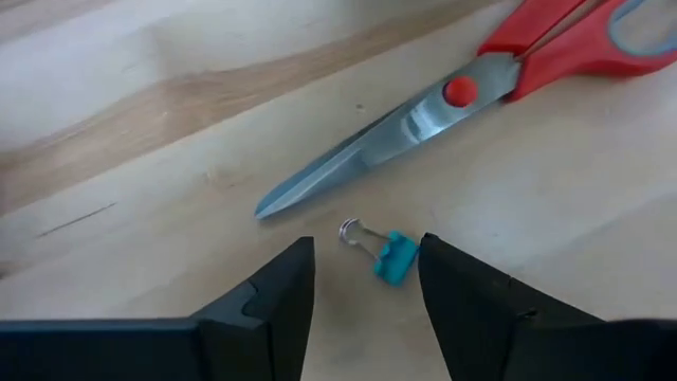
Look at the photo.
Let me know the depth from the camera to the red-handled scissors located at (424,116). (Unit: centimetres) 11.7 centimetres
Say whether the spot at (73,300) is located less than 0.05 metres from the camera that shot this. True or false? false
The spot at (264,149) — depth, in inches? 4.7 inches
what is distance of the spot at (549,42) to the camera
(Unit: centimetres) 11.6 centimetres
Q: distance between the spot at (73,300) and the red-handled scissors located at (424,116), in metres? 0.132 metres
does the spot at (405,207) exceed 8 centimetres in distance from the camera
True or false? true
